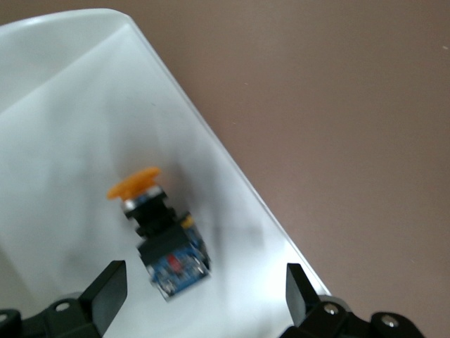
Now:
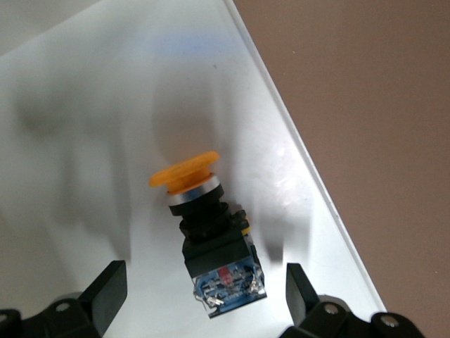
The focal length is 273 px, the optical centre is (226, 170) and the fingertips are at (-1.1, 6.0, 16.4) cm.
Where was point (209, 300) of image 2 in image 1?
[165, 286]
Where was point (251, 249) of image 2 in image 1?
[190, 239]
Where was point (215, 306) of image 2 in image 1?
[170, 291]
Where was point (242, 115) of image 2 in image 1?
[178, 137]
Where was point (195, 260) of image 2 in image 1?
[149, 254]
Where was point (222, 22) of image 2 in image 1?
[154, 71]
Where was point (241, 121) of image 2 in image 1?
[179, 142]
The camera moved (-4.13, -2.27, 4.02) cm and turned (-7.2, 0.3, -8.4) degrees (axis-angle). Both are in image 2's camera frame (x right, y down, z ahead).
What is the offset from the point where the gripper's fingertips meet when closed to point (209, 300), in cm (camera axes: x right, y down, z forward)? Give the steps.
Same point in image 1: (165, 286)
Lens distortion: small
With the camera's turn undone = (165, 286) rotated by (7.2, -0.3, 8.4) degrees = (153, 238)
Shift in y = 238 − 300 = -62 px
Pixels from centre = 238 − 170 = 68 px
Depth = (focal length × move down − pixels from centre × move ahead) / shift = (273 × (-2.27) − 68 × 4.02) / (-62) = (-619.71 − 273.36) / (-62) = -893.07 / (-62) = 14.4 cm
Right of the camera = (x − centre x) × depth / focal length = (209 − 226) × 14.4 / 273 = -0.9 cm
Down from the camera = (y − centre y) × depth / focal length = (300 − 170) × 14.4 / 273 = 6.9 cm
Offset = (right, down, depth) − fingertips = (-0.9, 6.9, 14.4) − (-1.1, 6.0, 16.4) = (0.2, 0.9, -2.0) cm
Between the fingers? yes
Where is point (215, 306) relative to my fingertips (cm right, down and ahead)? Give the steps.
Same point in image 1: (170, 291)
Lens distortion: small
With the camera's turn undone = (170, 291) rotated by (7.2, -0.3, 8.4) degrees = (157, 243)
Shift in y = 243 − 306 = -63 px
Pixels from centre = 243 − 170 = 73 px
Depth = (focal length × move down − pixels from centre × move ahead) / shift = (273 × (-2.27) − 73 × 4.02) / (-63) = (-619.71 − 293.46) / (-63) = -913.17 / (-63) = 14.5 cm
Right of the camera = (x − centre x) × depth / focal length = (215 − 226) × 14.5 / 273 = -0.6 cm
Down from the camera = (y − centre y) × depth / focal length = (306 − 170) × 14.5 / 273 = 7.2 cm
Offset = (right, down, depth) − fingertips = (-0.6, 7.2, 14.5) − (-1.1, 6.0, 16.4) = (0.5, 1.2, -1.9) cm
Between the fingers? maybe
